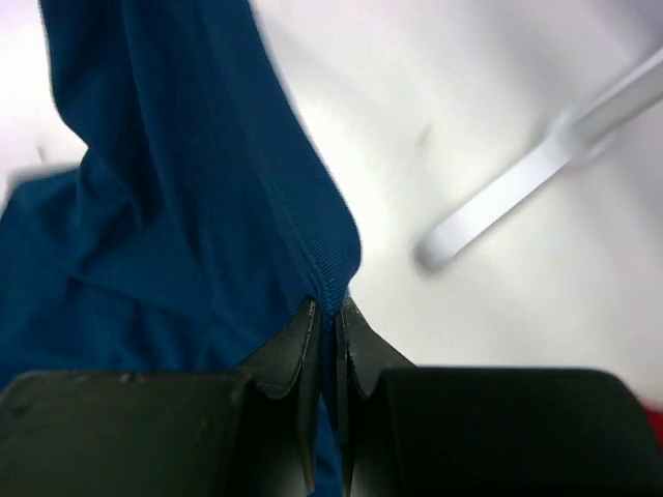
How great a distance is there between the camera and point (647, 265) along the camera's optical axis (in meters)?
0.39

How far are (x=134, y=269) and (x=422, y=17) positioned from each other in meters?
0.38

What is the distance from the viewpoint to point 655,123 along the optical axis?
16.47 inches

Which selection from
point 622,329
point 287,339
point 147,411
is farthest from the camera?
point 622,329

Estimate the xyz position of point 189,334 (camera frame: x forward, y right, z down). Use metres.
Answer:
(0.342, -0.116, 0.074)

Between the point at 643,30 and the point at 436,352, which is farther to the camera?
the point at 643,30

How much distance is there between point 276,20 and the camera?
0.42 metres

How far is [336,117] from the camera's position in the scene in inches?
15.72

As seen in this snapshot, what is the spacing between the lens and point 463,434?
0.098 feet

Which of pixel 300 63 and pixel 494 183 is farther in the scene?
pixel 300 63

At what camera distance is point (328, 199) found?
14.7cm

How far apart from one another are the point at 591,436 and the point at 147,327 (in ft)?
1.19

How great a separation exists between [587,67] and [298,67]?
0.30m

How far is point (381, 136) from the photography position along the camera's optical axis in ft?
1.31

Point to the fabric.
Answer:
(155, 197)

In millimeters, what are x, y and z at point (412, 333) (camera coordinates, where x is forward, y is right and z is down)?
(363, 76, 77)

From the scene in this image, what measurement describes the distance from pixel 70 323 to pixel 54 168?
145 mm

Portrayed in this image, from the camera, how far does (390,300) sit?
0.37m
